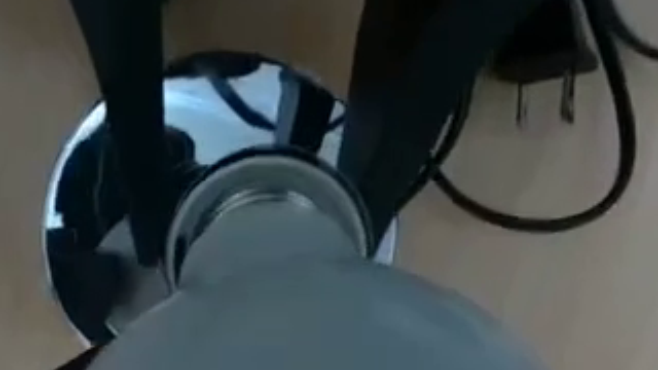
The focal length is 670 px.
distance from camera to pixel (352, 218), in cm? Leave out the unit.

10.7

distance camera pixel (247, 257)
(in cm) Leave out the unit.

8.8

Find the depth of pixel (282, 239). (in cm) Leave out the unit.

9.1

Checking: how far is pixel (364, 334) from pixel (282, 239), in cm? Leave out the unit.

2.8

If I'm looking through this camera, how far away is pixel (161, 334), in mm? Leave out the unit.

68

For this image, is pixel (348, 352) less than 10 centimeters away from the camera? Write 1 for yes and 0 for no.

1

